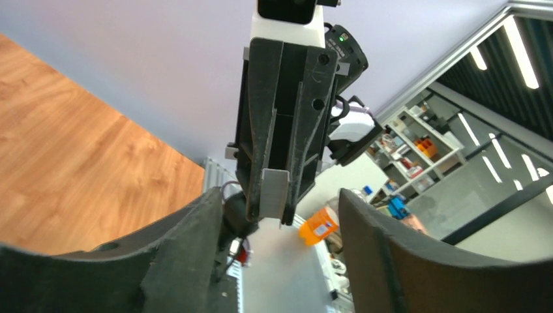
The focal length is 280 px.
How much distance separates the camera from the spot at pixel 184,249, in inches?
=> 3.5
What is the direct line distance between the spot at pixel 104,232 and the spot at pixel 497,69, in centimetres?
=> 452.6
